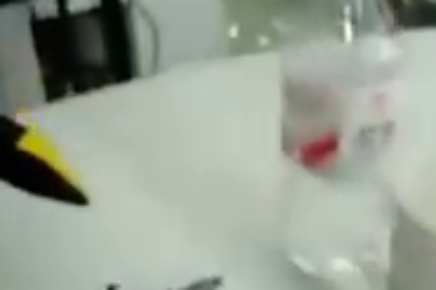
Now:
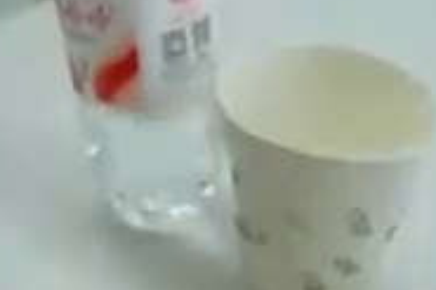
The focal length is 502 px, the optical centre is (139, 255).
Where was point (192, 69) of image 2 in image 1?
[375, 155]
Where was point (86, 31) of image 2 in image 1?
[299, 111]
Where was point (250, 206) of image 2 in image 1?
[398, 265]
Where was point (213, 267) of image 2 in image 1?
out of view
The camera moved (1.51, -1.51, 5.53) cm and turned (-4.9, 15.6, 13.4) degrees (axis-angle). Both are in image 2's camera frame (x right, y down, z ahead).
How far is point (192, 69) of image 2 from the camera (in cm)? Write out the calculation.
In image 1: (375, 155)
Lens distortion: too large to triangulate
Estimated depth ≈ 16.6 cm
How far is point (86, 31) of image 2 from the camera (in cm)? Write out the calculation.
In image 1: (299, 111)
Lens distortion: too large to triangulate
Estimated depth ≈ 16.0 cm
